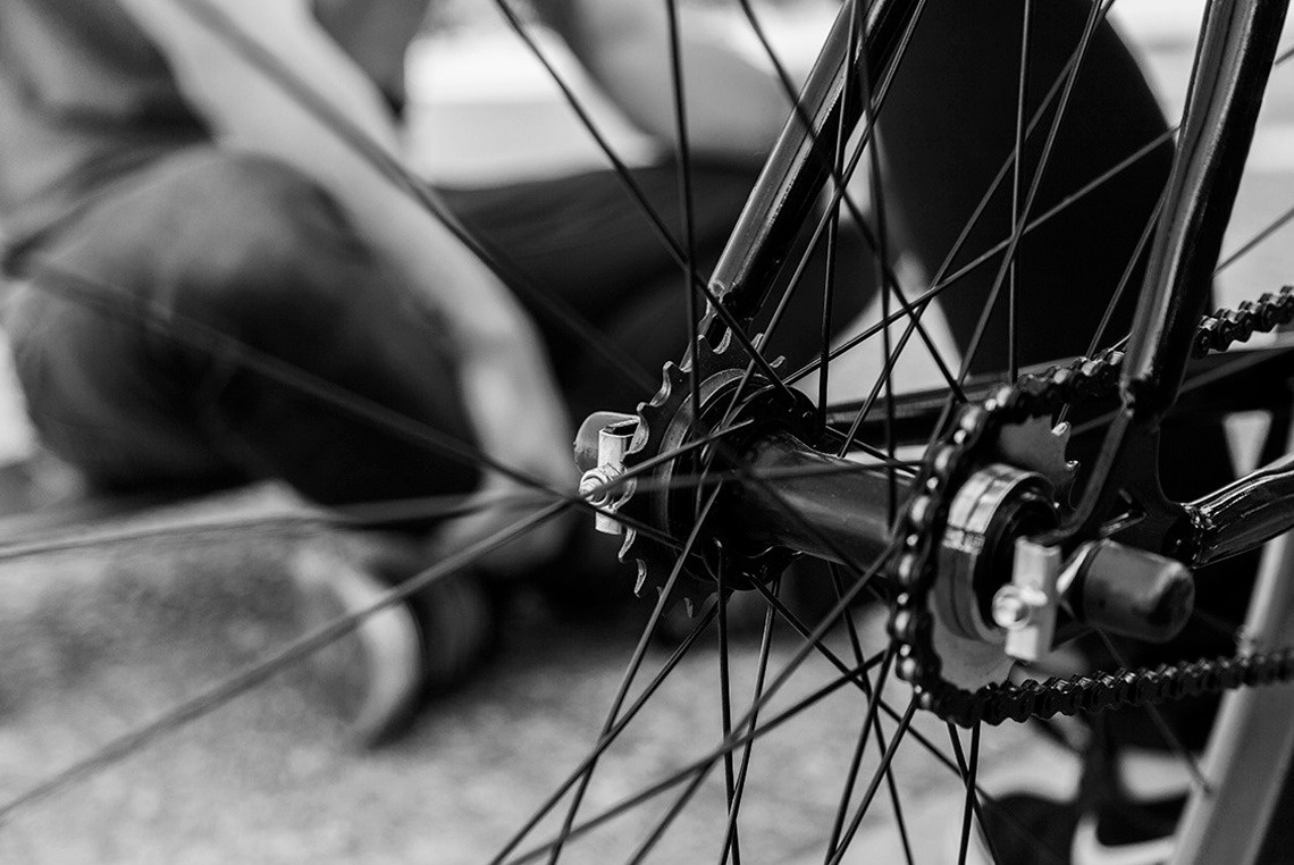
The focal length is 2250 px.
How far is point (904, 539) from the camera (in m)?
0.841
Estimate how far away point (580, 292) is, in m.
1.668
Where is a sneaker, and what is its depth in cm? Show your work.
Pixel: (386, 637)
Edge pixels: (336, 544), (422, 705)
Size in the image = √((422 - 336)² + (705 - 544)²) = 183 px
Actual size ≈ 12.0 cm
Distance = focal length × actual size / size in the image = 2250 × 12.0 / 183 = 147.5 cm
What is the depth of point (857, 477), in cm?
86.7
